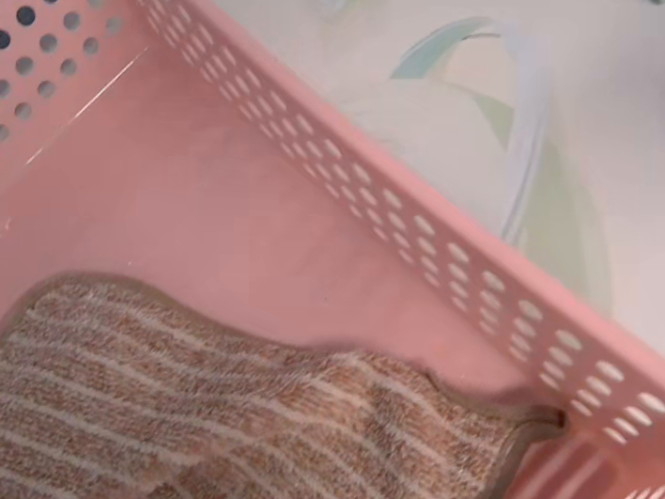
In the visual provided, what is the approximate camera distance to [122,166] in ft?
1.074

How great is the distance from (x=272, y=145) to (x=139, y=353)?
0.109 meters

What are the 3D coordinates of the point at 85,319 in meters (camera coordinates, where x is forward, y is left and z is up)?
(0.296, 0.111, -0.031)

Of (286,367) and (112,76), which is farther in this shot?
(112,76)

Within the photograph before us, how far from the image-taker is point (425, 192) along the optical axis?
203 mm

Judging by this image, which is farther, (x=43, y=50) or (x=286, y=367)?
(x=43, y=50)

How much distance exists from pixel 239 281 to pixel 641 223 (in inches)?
7.03

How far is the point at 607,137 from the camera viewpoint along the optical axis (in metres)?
0.283

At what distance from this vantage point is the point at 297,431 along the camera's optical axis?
0.256 meters

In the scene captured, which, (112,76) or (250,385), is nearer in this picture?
(250,385)

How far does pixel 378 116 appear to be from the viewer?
12.26 inches

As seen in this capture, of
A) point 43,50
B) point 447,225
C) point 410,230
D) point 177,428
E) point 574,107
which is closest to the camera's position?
point 447,225

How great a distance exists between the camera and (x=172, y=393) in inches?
10.71

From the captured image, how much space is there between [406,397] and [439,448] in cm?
2.3

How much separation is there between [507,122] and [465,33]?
52mm

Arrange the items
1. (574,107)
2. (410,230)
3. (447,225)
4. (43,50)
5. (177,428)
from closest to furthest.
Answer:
(447,225), (410,230), (177,428), (574,107), (43,50)

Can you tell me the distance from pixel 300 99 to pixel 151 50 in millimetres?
153

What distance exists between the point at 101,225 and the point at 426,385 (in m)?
0.174

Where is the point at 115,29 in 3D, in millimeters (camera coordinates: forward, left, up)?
(334, 105, 99)

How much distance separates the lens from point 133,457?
0.855 feet

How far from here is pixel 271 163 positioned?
31.2cm

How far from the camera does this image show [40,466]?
0.268 meters

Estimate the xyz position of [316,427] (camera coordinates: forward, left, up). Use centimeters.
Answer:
(25.5, 0.6, -7.0)
